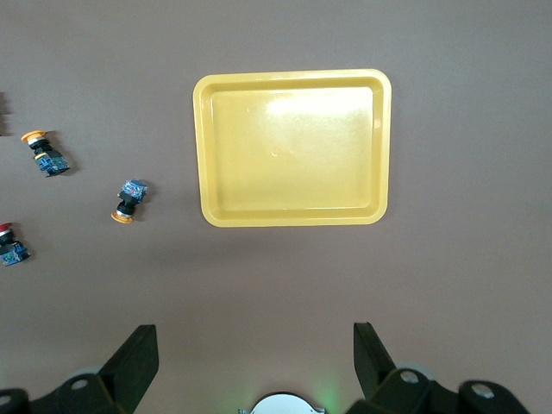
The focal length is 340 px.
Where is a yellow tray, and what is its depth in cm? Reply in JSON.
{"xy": [294, 142], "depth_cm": 59.8}
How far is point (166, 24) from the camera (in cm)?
56.3
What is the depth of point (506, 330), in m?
0.659
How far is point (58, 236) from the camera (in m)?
0.659
